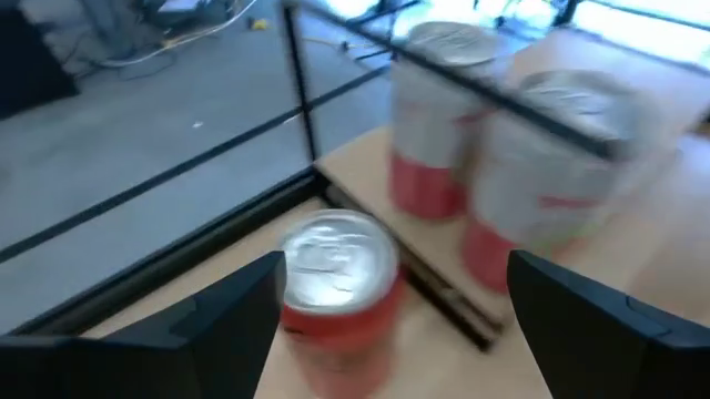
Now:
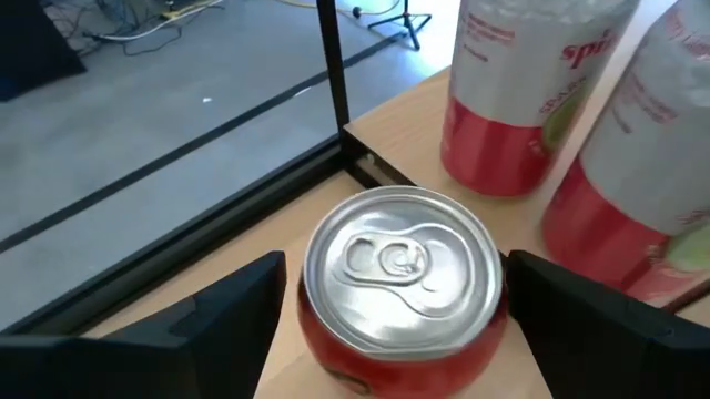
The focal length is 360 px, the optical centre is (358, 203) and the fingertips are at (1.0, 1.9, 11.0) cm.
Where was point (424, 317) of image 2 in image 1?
[345, 291]
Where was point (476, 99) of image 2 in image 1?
[406, 148]
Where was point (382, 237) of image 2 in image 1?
[321, 243]
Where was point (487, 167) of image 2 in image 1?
[420, 197]
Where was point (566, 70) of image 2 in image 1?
[458, 131]
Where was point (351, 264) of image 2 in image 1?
[300, 259]
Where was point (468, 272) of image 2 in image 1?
[373, 264]
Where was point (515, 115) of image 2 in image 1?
[432, 160]
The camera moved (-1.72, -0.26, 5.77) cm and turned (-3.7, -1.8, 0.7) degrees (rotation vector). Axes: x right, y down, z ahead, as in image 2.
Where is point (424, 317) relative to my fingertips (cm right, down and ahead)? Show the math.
Match in image 1: (345, 291)
Lens distortion: small
Corrected for the turn = (345, 291) rotated by (3.7, 1.8, -0.7) degrees = (357, 267)
Shift in x = 357 - 424 = -67 px
Pixels from centre = 357 - 358 = -1 px
Depth = (focal length × move right - pixels from centre × move ahead) / shift = (360 × (-1.72) - (-1) × 5.77) / (-67) = (-619.2 - (-5.77)) / (-67) = -613.43 / (-67) = 9.2 cm
Right of the camera = (x - centre x) × depth / focal length = (424 - 358) × 9.2 / 360 = 1.7 cm
Down from the camera = (y - centre y) × depth / focal length = (317 - 203) × 9.2 / 360 = 2.9 cm
Offset = (right, down, depth) - fingertips = (1.7, 2.9, 9.2) - (1.0, 1.9, 11.0) = (0.7, 1.0, -1.8) cm
Between the fingers? yes
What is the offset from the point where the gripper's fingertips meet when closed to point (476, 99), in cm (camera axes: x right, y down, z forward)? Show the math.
Match in image 1: (406, 148)
Lens distortion: small
Corrected for the turn = (406, 148) rotated by (3.7, 1.8, -0.7) degrees = (417, 123)
Shift in x = 417 - 476 = -59 px
Pixels from centre = 417 - 358 = 59 px
Depth = (focal length × move right - pixels from centre × move ahead) / shift = (360 × (-1.72) - 59 × 5.77) / (-59) = (-619.2 - 340.43) / (-59) = -959.63 / (-59) = 16.3 cm
Right of the camera = (x - centre x) × depth / focal length = (476 - 358) × 16.3 / 360 = 5.3 cm
Down from the camera = (y - centre y) × depth / focal length = (99 - 203) × 16.3 / 360 = -4.7 cm
Offset = (right, down, depth) - fingertips = (5.3, -4.7, 16.3) - (1.0, 1.9, 11.0) = (4.3, -6.6, 5.3) cm
Between the fingers? no
